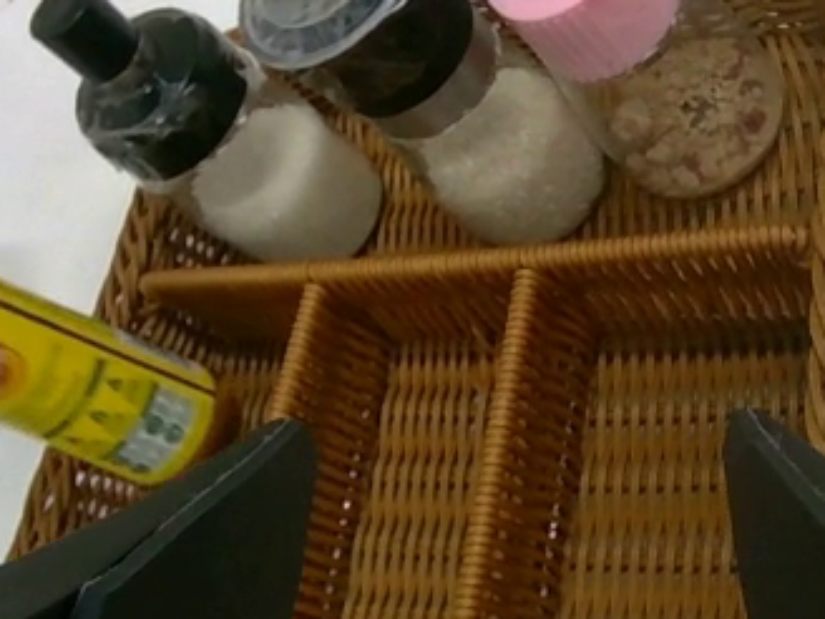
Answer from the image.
The yellow label sideways from the fingers: how far in metres? Number only. Count right as positive. -0.139
how far do I still have to push forward to be even with the yellow label
Use metres. Number only. 0.086
After going 0.1 meters forward, am I still short of the pink-lidded jar? (yes/no) yes
left/right distance from the fingertips to the pink-lidded jar
Use metres. Number only. Positive means right. +0.046
